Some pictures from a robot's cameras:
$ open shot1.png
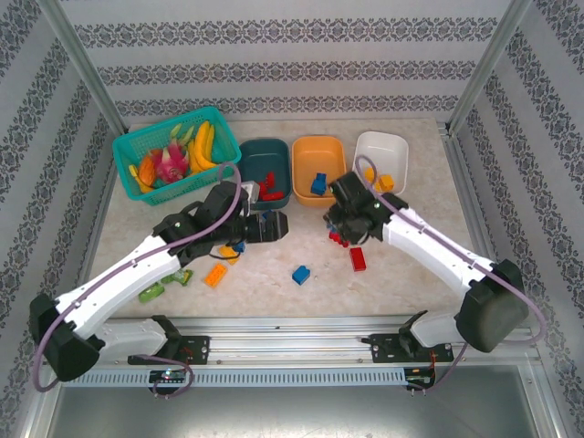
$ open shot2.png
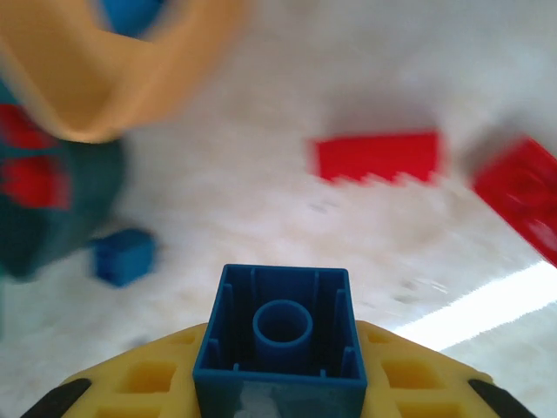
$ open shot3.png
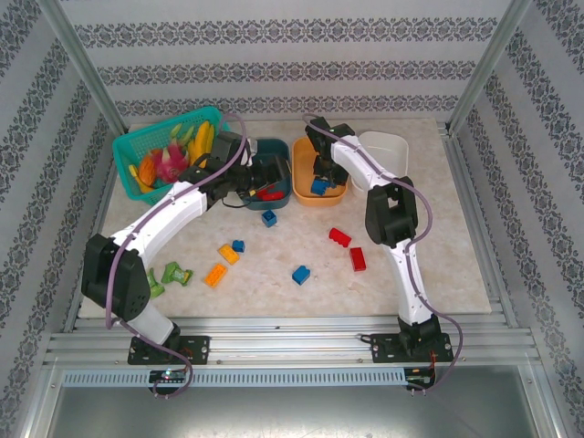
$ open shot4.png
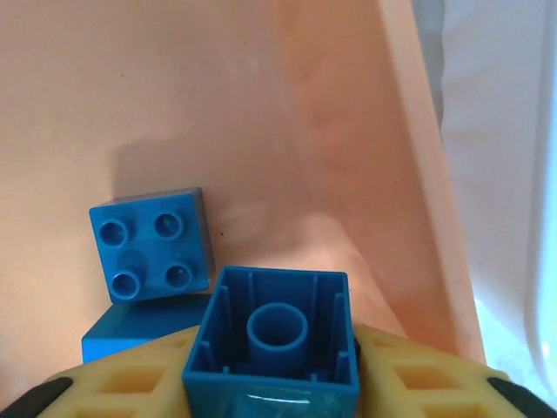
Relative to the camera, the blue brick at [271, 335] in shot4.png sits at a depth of 0.088 metres.
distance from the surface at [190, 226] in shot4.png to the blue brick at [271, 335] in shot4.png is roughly 0.041 metres
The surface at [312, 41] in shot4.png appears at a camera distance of 0.107 metres.
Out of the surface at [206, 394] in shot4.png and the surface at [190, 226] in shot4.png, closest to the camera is the surface at [206, 394] in shot4.png.
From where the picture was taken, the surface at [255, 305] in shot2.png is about 0.090 metres away.
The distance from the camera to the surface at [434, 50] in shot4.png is 0.118 metres.
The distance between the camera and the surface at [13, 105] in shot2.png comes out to 0.268 metres.
